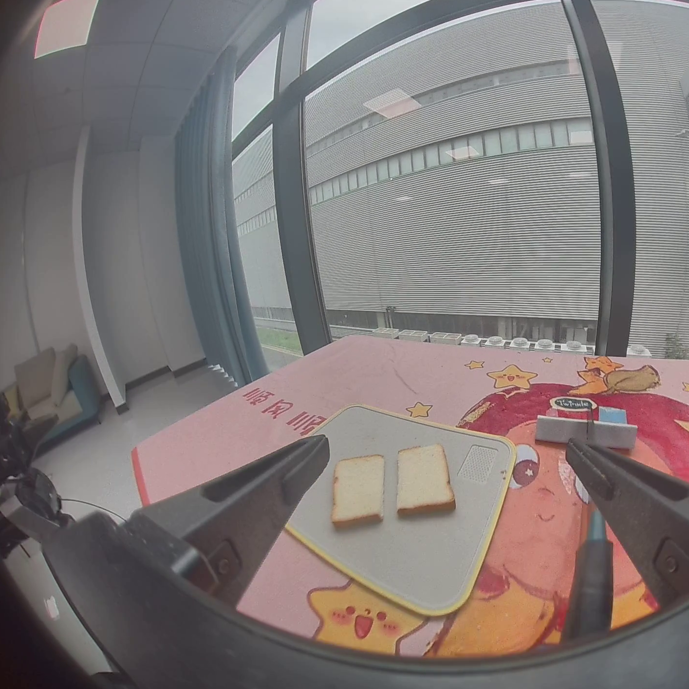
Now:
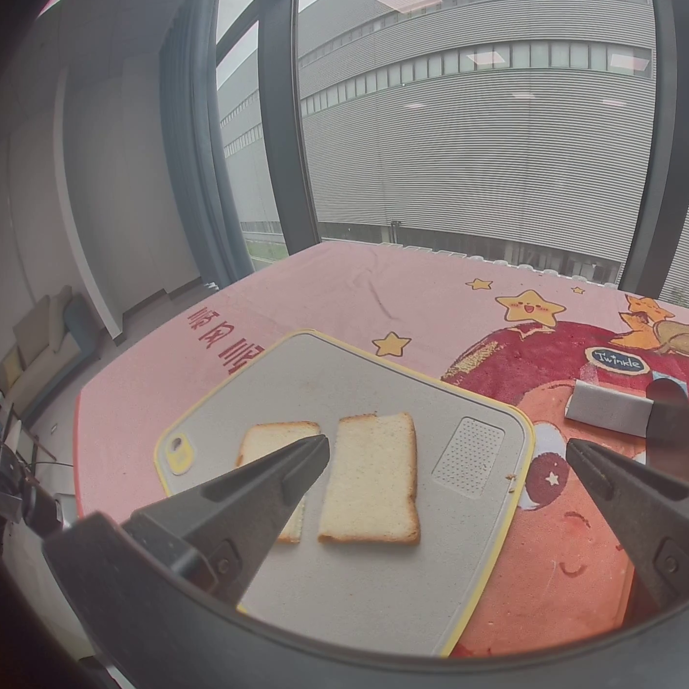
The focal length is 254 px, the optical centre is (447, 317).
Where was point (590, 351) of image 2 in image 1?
[553, 400]
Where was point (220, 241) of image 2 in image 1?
[233, 327]
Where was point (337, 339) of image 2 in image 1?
[381, 409]
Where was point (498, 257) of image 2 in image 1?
[492, 333]
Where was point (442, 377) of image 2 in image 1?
[457, 425]
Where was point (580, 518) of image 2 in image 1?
[547, 491]
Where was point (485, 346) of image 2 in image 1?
[482, 405]
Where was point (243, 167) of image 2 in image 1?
[256, 260]
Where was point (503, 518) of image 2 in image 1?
[501, 493]
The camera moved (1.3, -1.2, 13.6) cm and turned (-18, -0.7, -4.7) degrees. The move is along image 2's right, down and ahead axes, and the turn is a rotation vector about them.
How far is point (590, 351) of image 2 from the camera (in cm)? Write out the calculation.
In image 1: (553, 400)
Lens distortion: too large to triangulate
Depth by eye ≈ 23.0 cm
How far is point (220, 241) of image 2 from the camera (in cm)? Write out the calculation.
In image 1: (233, 327)
Lens distortion: too large to triangulate
Depth by eye ≈ 128.1 cm
